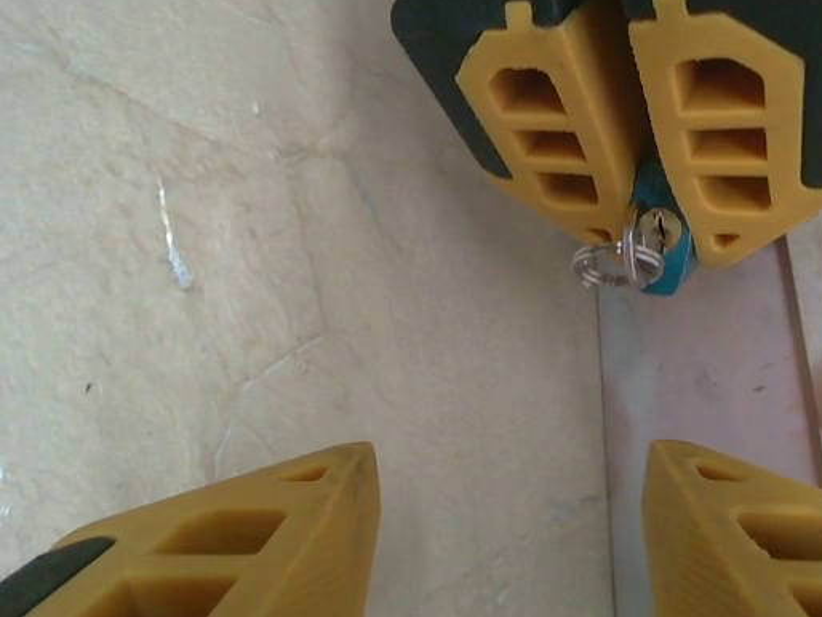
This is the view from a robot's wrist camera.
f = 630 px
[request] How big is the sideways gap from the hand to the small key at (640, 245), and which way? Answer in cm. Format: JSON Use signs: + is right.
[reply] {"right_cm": 2.2}
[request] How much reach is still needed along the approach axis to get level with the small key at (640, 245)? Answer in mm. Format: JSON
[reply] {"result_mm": 32}
